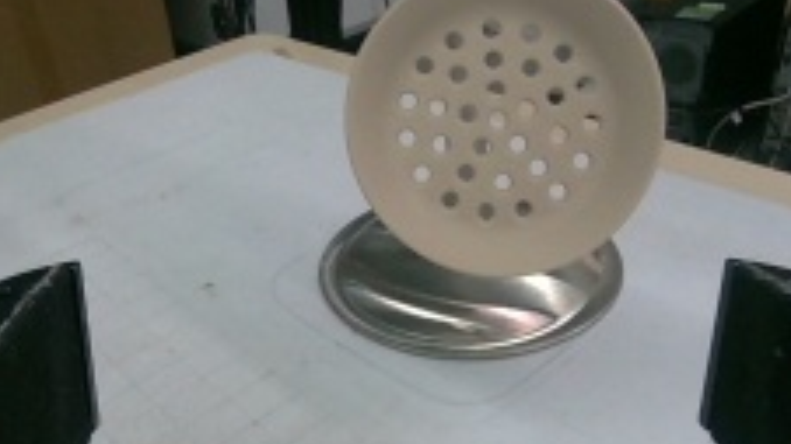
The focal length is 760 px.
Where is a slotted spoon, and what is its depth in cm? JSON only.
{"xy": [505, 89], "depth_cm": 24.7}
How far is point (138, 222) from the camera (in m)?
0.460
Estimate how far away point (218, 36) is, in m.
2.330
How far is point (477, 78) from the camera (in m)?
0.247
